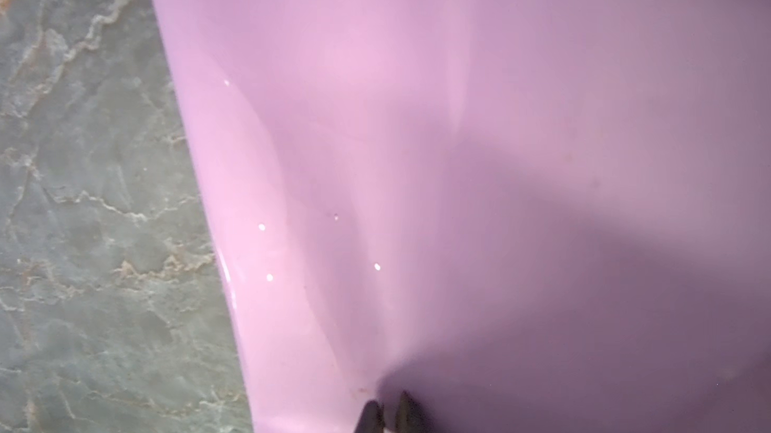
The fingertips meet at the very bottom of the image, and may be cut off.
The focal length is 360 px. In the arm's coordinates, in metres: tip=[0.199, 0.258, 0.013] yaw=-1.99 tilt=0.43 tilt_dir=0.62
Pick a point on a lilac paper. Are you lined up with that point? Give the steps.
Lilac paper: at (425, 133)
Going straight down, the gripper lands at: (389, 413)
Gap right in the picture ≈ 0.010 m
Gap up in the picture ≈ 0.070 m
Picture right, in the arm's axes = (cos(yaw), sin(yaw)) = (cos(-1.99), sin(-1.99)) = (-0.407, -0.913)
Picture up, in the arm's axes = (-sin(yaw), cos(yaw)) = (0.913, -0.407)
Move = gap right × picture right + gap up × picture up = 0.010 × (-0.407, -0.913) + 0.070 × (0.913, -0.407) = (0.060, -0.038) m
Goal = tip + move = (0.199, 0.258) + (0.060, -0.038) = (0.259, 0.220) m
Distance to move = √(0.060² + (-0.038)²) = 0.071 m
Lined up (within 0.02 m)? 0.071 ≥ 0.02, so no
